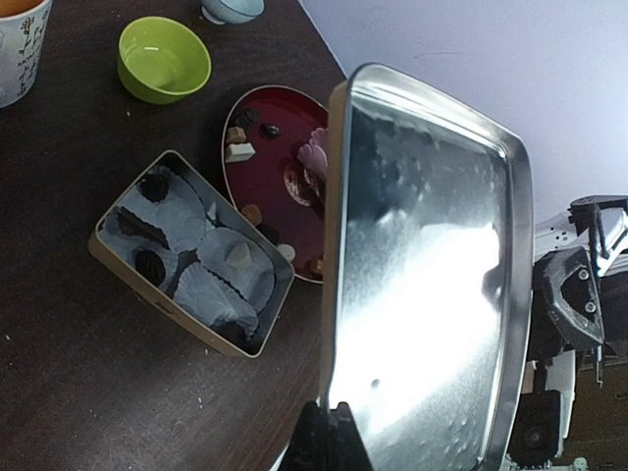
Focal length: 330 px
Operator: How far away does pixel <477, 133> sit from the point where this was shot? (Unit: mm)
Robot: ~135mm
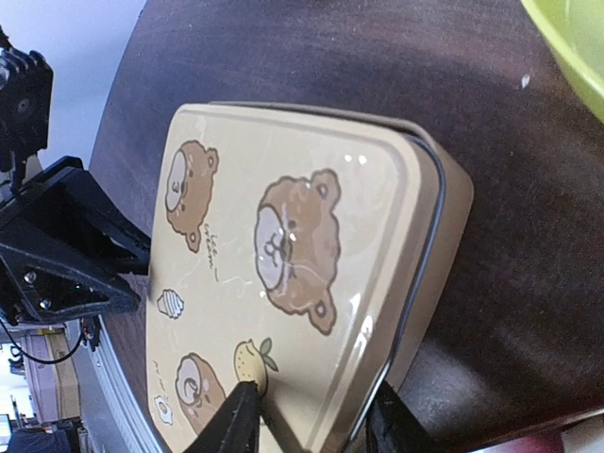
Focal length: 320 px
Operator: How far away does pixel <236, 25> sit from the point where this was shot? (Unit: mm)
Robot: ~216mm
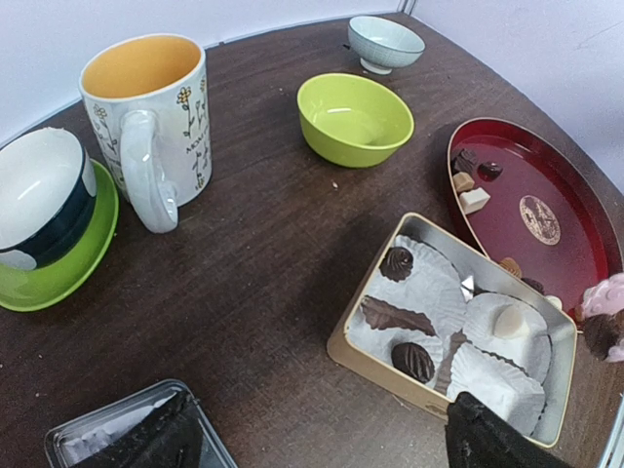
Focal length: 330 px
Operator: How far away does pixel <278, 62> sit from the point where this was shot? (Unit: mm)
Robot: ~392mm
